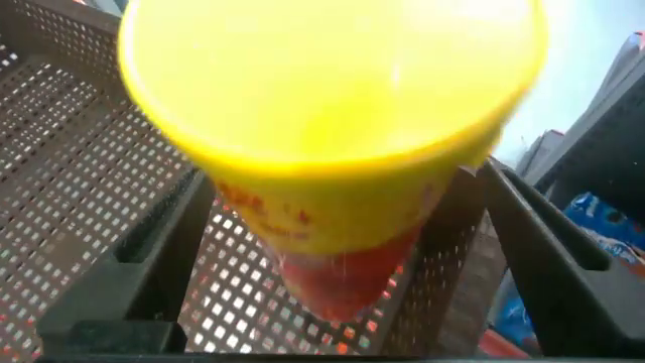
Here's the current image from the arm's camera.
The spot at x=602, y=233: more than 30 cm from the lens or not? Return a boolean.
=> true
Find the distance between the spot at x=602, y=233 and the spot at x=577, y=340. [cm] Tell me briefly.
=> Looks like 45.8 cm.
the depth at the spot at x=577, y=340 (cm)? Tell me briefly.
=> Close to 7.5 cm.
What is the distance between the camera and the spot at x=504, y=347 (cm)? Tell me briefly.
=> Maybe 44.0 cm.
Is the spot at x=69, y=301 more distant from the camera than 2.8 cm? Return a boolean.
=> true
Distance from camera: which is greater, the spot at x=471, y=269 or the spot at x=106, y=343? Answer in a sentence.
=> The farther one is the spot at x=471, y=269.
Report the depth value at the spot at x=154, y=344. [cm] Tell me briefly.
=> Looks like 6.1 cm.
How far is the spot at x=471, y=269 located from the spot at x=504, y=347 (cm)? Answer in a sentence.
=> I get 38.1 cm.
